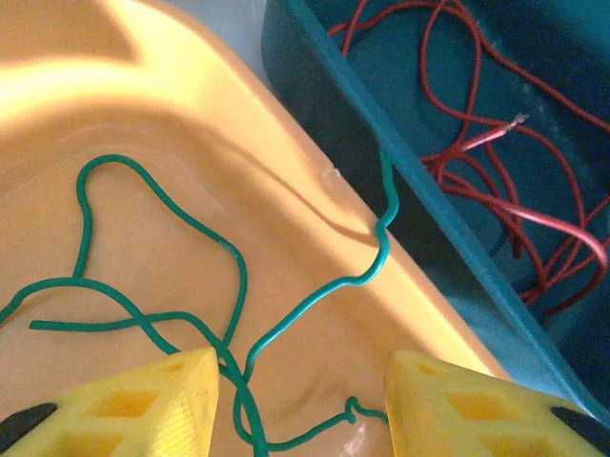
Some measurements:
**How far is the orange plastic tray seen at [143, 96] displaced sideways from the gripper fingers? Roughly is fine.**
Left: 2 inches.

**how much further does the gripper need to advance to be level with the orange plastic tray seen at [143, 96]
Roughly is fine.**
Around 3 inches.

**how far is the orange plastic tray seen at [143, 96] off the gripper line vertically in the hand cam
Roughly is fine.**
Up: 2 inches.

